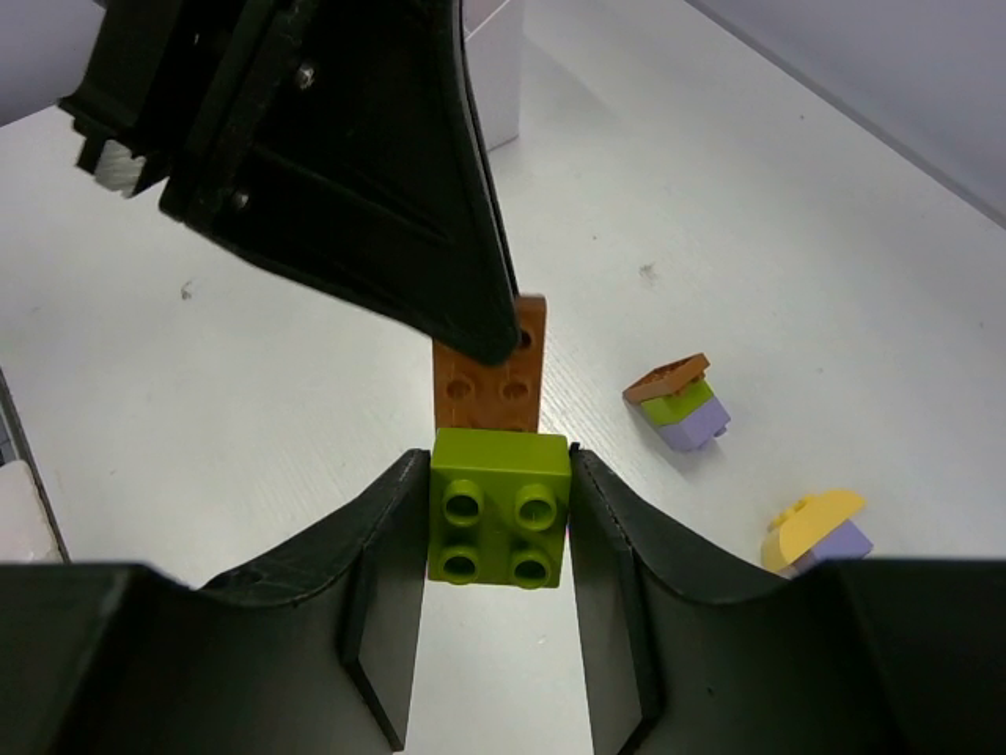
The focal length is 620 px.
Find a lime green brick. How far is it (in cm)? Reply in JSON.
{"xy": [497, 483], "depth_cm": 13.5}
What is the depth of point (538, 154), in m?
0.531
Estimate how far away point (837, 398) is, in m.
0.419
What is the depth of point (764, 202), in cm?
50.1
